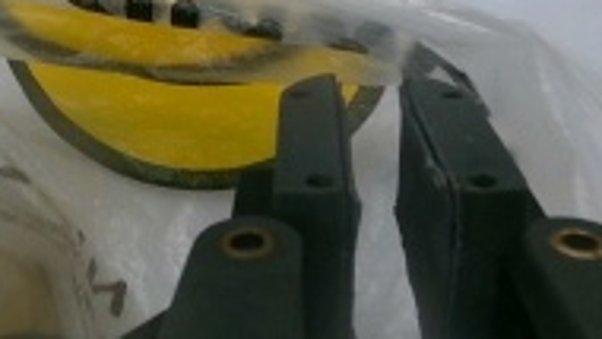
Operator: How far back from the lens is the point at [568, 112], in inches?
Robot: 7.1 inches
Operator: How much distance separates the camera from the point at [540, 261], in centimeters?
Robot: 6.8 centimeters
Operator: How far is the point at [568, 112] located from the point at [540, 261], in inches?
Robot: 4.9 inches
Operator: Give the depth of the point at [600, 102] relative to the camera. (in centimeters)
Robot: 18.1 centimeters
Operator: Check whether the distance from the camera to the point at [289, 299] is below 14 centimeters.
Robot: Yes
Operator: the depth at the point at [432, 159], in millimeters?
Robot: 84 millimeters
